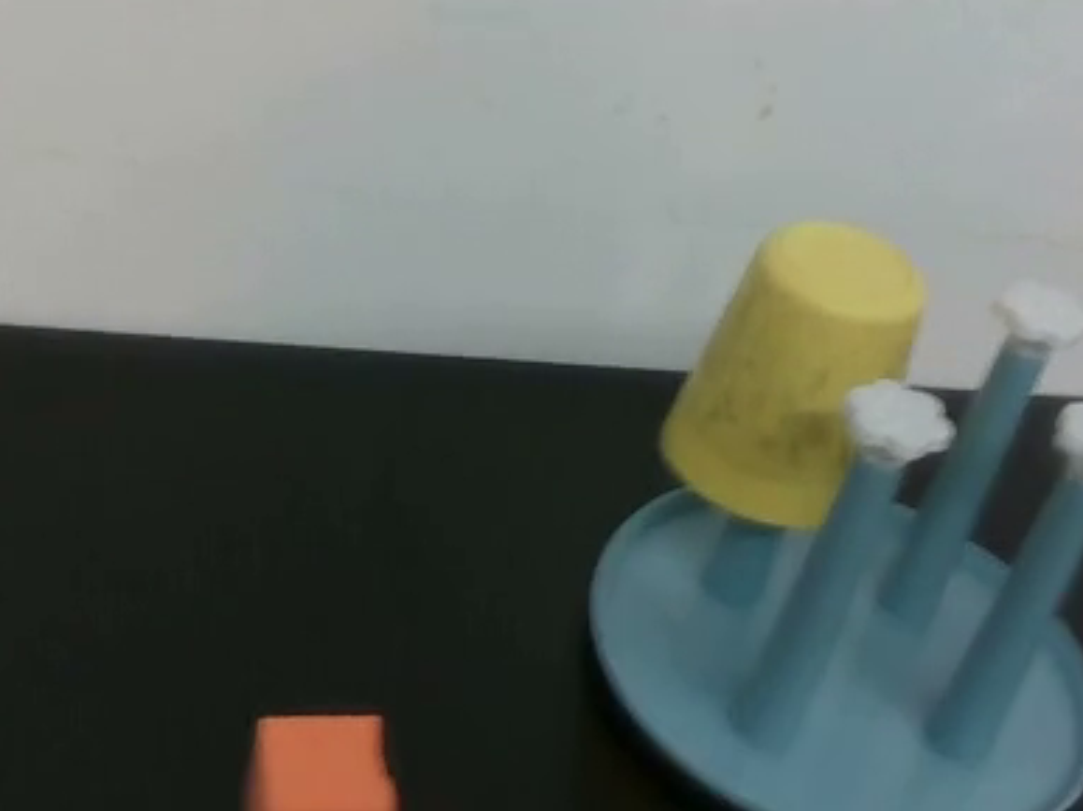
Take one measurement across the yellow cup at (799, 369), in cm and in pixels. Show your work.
Real size ~ 10.5 cm
Opposite edges: (724, 506), (873, 235)
Size in the image = sqrt((873 - 724)**2 + (506 - 235)**2) = 309 px
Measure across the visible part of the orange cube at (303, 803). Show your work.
Real size ~ 4.5 cm
Opposite edges: (245, 803), (397, 803)
Size in the image = 397 - 245 = 152 px
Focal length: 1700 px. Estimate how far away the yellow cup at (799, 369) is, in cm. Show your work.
Distance = focal length * real size / size in the image = 1700 * 10.5 / 309 = 57.8 cm
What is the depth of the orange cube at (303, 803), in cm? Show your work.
Distance = focal length * real size / size in the image = 1700 * 4.5 / 152 = 50.3 cm
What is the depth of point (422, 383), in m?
0.711
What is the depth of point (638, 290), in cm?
72.4
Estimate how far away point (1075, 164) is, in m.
0.719
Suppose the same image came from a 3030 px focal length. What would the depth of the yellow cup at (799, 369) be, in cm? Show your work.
Distance = focal length * real size / size in the image = 3030 * 10.5 / 309 = 103.0 cm
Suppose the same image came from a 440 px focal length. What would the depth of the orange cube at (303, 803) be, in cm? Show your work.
Distance = focal length * real size / size in the image = 440 * 4.5 / 152 = 13.0 cm
